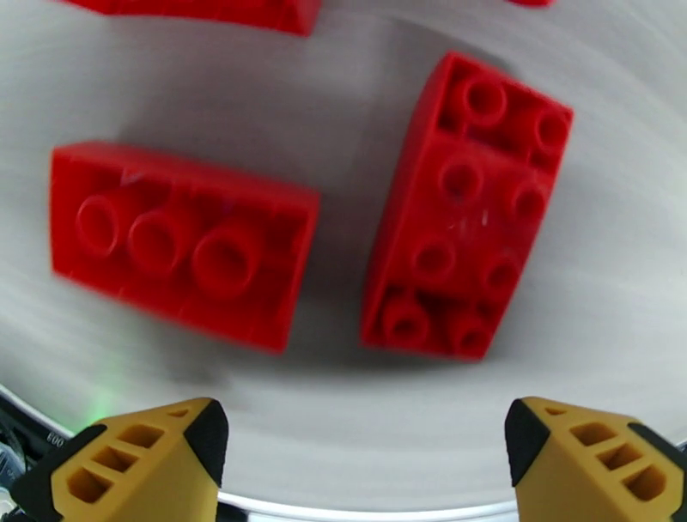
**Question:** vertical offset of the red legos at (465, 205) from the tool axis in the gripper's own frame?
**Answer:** 6.2 centimeters up

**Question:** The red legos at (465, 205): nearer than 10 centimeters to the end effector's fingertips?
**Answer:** yep

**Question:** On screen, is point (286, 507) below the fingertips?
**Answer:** yep

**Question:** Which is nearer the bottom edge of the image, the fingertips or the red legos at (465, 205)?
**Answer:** the fingertips

